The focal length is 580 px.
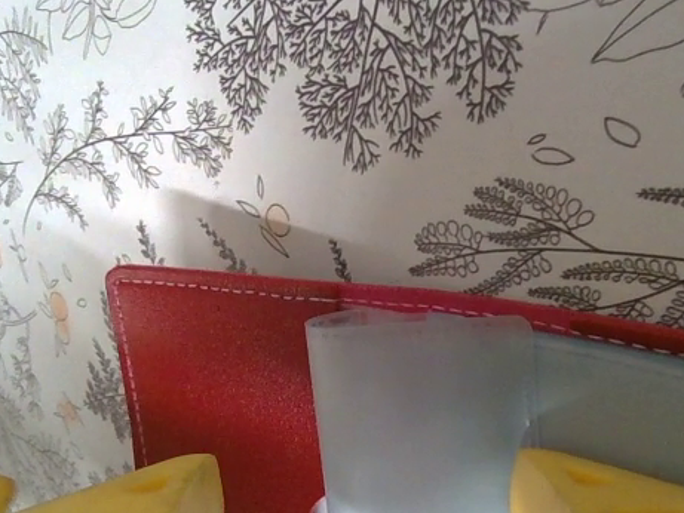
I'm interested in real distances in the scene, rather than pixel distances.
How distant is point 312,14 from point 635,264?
2.85 inches

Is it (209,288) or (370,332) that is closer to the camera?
(370,332)

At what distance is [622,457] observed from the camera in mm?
87

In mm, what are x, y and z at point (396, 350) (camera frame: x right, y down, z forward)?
(9, 16, 96)

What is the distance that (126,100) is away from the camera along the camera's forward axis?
6.13 inches

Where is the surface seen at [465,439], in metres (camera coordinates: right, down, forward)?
(0.020, 0.030, 0.095)

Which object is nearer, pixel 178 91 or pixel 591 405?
pixel 591 405

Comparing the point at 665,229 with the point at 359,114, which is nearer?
the point at 665,229

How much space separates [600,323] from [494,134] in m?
0.033

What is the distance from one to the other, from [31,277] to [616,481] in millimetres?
215

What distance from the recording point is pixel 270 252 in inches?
5.14

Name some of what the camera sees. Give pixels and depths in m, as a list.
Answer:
- holder (215, 377): 0.135 m
- sleeves (423, 451): 0.097 m

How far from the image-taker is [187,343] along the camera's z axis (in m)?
0.140

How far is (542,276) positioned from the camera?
0.295ft

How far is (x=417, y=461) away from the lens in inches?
3.85

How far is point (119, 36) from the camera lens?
0.152 m

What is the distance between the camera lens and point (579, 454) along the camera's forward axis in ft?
0.297
